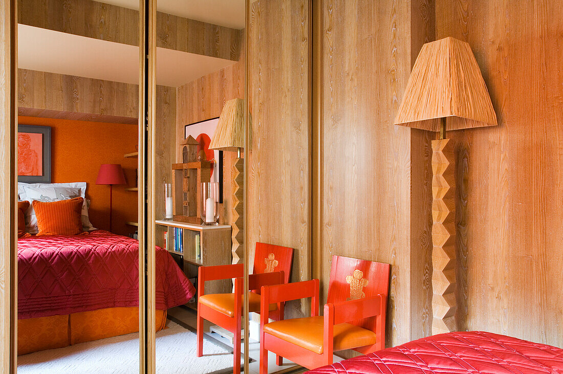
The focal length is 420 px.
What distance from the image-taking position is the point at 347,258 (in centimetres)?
268

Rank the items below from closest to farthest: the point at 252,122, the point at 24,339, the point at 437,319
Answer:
the point at 24,339 → the point at 437,319 → the point at 252,122

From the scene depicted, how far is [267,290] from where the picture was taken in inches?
95.8

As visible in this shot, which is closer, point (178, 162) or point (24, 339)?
point (24, 339)

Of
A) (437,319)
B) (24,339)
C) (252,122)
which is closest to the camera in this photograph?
(24,339)

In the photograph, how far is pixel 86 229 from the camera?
201 cm

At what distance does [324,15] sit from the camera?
2.94 meters

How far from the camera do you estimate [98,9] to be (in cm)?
199

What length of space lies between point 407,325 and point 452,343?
0.84 metres

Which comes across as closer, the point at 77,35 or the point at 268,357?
the point at 77,35

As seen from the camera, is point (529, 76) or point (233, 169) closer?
point (529, 76)

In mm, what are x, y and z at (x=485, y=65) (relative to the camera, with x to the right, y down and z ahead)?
(1107, -659, 2258)

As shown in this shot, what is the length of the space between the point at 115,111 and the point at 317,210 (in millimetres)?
1525

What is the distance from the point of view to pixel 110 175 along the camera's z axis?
2.06m

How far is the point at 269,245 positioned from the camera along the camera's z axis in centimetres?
277

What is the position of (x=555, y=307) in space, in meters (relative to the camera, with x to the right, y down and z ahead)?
(1.29, 0.57, 1.97)

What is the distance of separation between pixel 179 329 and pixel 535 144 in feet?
6.71

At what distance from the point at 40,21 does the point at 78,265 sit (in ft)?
3.71

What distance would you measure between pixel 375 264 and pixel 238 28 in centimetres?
164

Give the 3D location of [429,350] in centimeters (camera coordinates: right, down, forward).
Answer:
(51, 56, 144)

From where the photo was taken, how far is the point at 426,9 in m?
2.44

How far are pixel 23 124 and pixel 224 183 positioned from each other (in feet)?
3.40

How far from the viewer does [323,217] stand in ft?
9.70
